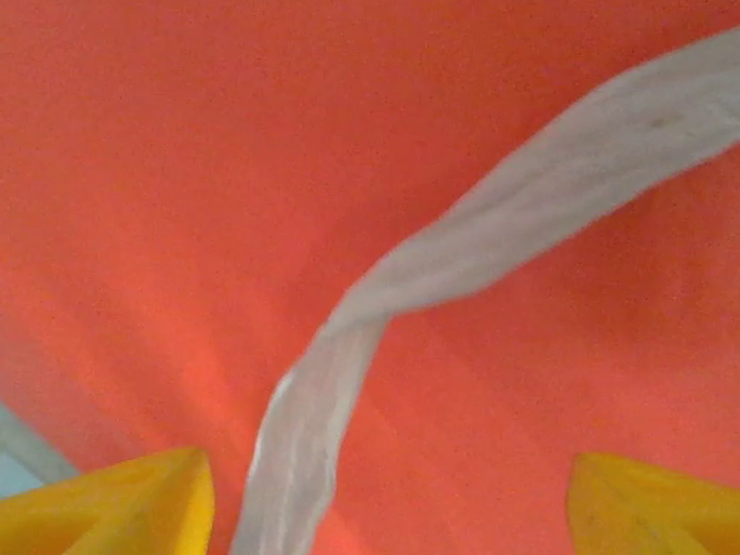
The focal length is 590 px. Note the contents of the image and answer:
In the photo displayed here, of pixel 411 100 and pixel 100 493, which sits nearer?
pixel 100 493

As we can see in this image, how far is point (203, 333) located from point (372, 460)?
0.05m

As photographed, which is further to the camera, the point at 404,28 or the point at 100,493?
the point at 404,28

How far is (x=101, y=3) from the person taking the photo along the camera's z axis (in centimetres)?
11.6

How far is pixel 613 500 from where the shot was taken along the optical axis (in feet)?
0.25

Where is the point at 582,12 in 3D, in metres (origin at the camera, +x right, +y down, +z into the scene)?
(0.034, -0.042, 0.090)

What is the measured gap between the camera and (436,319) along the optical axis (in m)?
0.12

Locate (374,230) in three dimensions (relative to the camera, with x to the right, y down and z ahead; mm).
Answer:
(1, -10, 119)

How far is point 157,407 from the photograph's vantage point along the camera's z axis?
0.539ft

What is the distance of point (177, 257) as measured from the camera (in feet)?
0.46

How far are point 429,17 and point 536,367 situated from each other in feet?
0.23

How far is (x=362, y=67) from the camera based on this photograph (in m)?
0.10

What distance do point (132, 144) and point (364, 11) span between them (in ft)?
0.20

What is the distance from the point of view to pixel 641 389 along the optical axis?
0.377 ft

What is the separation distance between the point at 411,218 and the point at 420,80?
0.087 feet

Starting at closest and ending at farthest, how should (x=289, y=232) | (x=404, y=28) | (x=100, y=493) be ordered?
1. (x=100, y=493)
2. (x=404, y=28)
3. (x=289, y=232)

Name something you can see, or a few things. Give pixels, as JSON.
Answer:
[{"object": "paper", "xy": [565, 174]}]

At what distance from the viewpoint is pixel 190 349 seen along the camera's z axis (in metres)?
0.15
